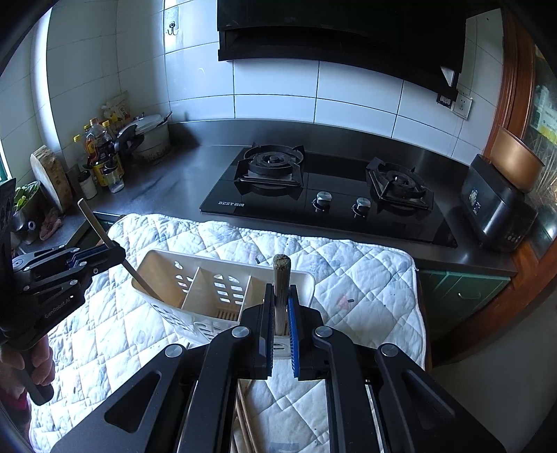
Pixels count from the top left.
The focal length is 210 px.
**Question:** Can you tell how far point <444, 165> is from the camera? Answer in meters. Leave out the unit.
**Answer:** 0.701

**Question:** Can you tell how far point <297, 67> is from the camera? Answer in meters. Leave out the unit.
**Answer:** 0.604

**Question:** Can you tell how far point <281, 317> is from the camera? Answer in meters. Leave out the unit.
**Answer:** 0.119

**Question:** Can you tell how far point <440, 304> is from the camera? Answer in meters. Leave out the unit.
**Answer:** 0.551

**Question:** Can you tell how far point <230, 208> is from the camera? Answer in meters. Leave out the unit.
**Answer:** 0.543

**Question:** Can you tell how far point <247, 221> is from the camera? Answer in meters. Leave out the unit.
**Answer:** 0.512

